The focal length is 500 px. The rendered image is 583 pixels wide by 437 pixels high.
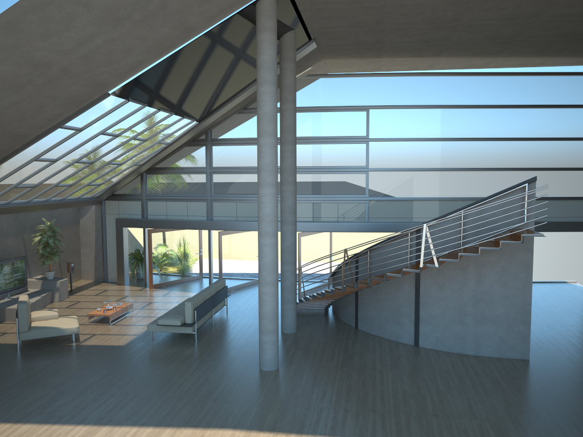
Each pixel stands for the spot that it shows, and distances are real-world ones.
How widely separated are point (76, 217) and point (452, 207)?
1266 cm

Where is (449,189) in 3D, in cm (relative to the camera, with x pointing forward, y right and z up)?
(1526, 478, 89)

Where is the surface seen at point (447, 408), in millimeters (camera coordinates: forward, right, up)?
(7964, 2465, -2995)

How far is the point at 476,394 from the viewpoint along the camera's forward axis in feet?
27.8

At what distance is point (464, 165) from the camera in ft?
49.9

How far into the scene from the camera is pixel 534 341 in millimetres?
11197

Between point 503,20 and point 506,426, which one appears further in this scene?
point 503,20

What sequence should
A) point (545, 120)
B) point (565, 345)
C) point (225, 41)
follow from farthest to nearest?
point (545, 120), point (565, 345), point (225, 41)

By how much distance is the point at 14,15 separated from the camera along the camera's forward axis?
20.1ft

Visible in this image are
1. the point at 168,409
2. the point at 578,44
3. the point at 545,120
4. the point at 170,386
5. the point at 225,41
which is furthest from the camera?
the point at 545,120

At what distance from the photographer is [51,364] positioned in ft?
32.5

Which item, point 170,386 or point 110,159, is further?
point 110,159

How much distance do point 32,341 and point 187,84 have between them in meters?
6.70

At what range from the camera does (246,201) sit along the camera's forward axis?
1587 centimetres

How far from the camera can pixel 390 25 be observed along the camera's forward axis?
11613 millimetres

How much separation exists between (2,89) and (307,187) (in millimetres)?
9352

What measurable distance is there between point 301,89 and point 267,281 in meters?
7.84

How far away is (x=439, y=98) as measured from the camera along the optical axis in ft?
49.4

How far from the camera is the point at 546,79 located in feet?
49.3

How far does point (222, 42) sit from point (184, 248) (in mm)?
9160

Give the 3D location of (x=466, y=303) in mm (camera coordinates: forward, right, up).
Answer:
(10271, 3561, -1732)

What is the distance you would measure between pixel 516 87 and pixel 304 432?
12349 millimetres

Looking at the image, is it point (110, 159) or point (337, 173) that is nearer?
point (110, 159)
